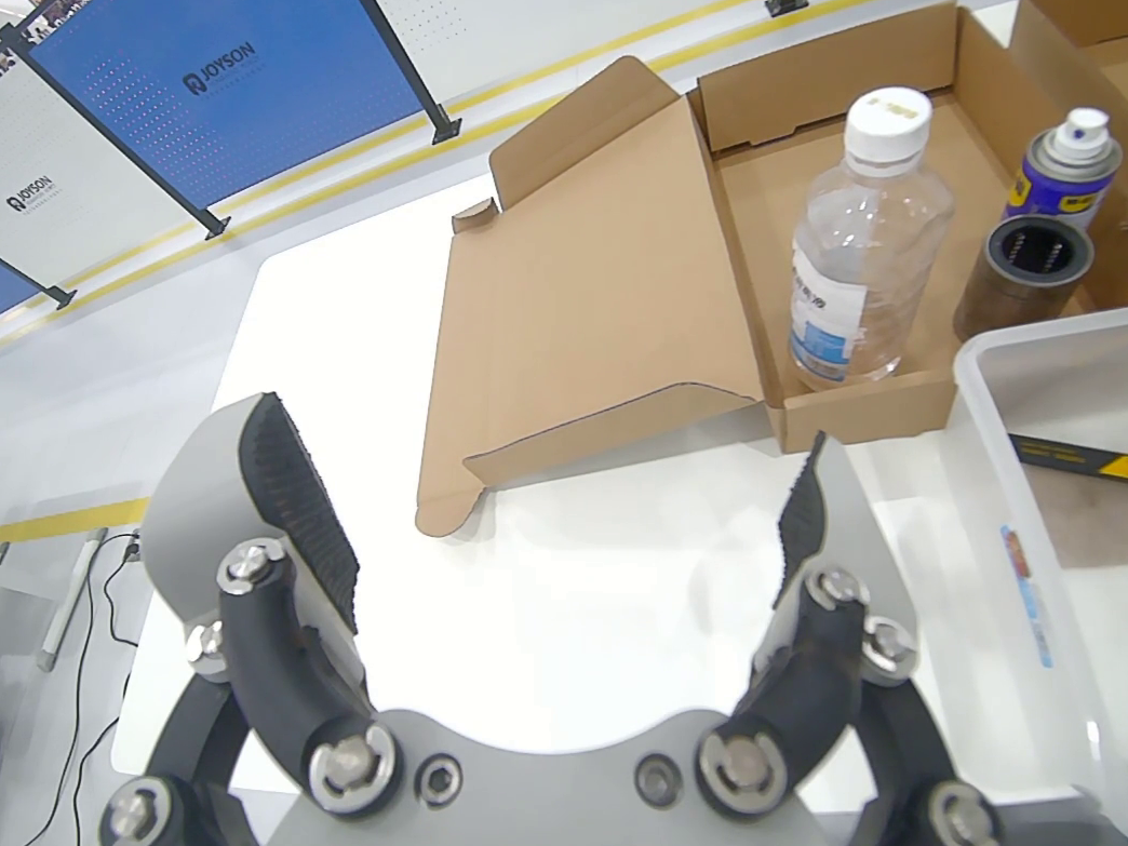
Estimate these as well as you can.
**Question:** How wide must the gripper open to fit around the spray can at pixel (1071, 163) in cm?
**Answer:** 4.4 centimeters.

